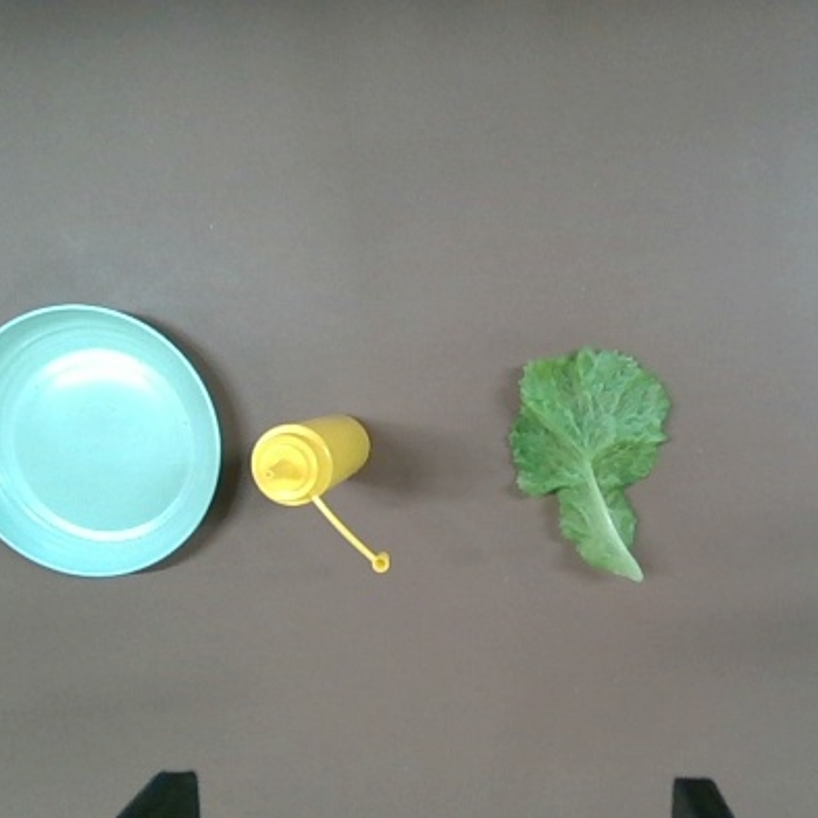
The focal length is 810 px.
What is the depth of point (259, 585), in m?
0.63
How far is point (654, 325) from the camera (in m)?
0.59
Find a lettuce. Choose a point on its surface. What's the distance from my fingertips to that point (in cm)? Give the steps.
Where the fingertips would meet: pixel (443, 796), depth ~ 16.4 cm
Lettuce: pixel (592, 442), depth ~ 58.5 cm
Forward = object depth - fingertip depth = 58.5 - 16.4 = 42.1 cm
Right of the fingertips ~ 8.0 cm
Down from the fingertips ~ -10.4 cm
Distance = sqrt(forward**2 + right**2 + down**2) = sqrt(42.1**2 + 8.0**2 + (-10.4)**2) = 44.1 cm
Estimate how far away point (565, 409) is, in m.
0.58
